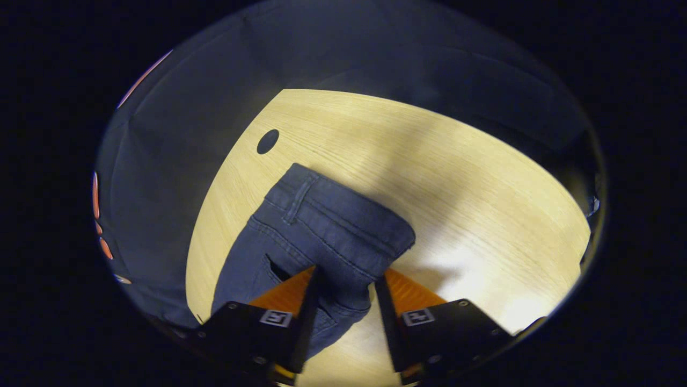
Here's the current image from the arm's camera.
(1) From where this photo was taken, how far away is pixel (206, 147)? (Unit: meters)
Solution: 0.276 meters.
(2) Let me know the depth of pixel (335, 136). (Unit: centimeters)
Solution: 21.1 centimeters.
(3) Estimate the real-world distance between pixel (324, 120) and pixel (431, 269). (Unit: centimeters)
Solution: 24.9 centimeters.
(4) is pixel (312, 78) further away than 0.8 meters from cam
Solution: No.
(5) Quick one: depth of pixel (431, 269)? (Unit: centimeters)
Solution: 12.3 centimeters.
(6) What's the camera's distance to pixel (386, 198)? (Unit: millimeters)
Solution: 160 millimeters.
